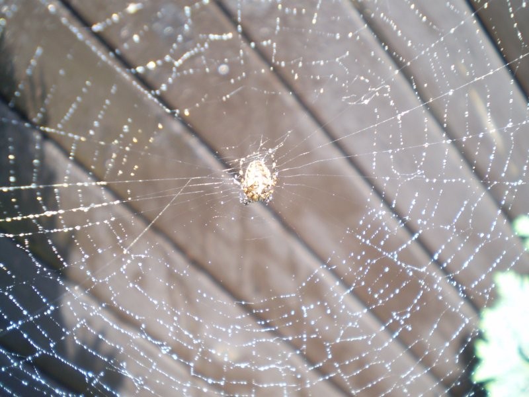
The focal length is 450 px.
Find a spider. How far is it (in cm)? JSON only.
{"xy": [257, 181], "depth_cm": 11.7}
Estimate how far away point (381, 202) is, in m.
0.13
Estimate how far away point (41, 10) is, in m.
0.09
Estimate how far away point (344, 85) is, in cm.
11.2
